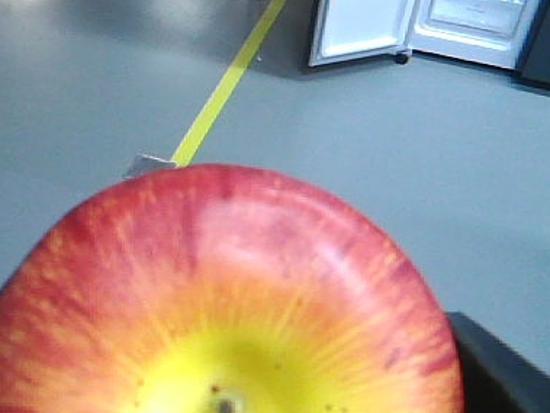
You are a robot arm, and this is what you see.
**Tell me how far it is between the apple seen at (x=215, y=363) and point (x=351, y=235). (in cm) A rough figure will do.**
About 3 cm.

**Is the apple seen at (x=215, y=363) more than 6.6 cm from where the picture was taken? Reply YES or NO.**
YES

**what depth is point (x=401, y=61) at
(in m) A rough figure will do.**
Point (x=401, y=61) sits about 2.50 m away.

